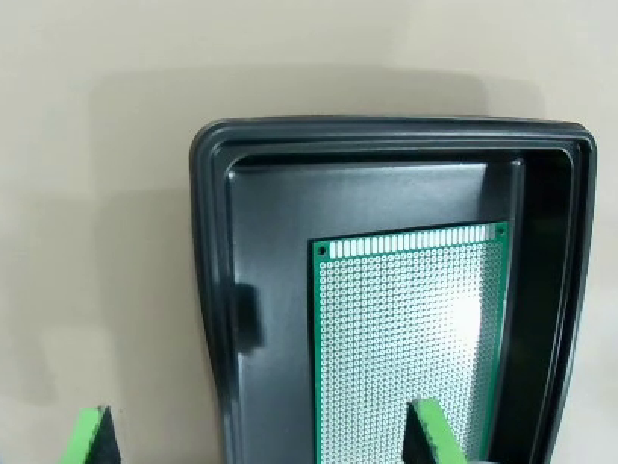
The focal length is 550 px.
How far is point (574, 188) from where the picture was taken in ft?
0.585

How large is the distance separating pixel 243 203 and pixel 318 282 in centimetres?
3.8

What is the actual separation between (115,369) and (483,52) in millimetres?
171

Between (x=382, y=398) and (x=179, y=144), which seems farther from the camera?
(x=382, y=398)

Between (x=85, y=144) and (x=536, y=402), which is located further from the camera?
(x=536, y=402)

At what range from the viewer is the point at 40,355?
0.155 m

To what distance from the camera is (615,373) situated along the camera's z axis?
257 millimetres

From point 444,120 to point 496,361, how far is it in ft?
0.375

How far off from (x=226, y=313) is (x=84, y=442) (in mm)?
50

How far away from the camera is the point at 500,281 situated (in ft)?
0.687

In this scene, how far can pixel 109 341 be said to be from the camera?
6.39 inches

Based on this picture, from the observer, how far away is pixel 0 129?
13.9 centimetres

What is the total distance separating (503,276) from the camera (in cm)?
20.9

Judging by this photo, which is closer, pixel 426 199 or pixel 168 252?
pixel 168 252

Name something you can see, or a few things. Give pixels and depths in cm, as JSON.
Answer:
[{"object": "tray wall", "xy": [212, 269], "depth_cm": 13.9}, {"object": "BCB", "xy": [408, 360], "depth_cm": 20.2}]

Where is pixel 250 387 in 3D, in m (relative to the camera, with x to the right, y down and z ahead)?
(-0.019, 0.053, 0.180)

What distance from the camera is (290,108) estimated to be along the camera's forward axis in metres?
0.168

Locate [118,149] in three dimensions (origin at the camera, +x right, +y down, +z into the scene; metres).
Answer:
(-0.055, -0.025, 0.153)
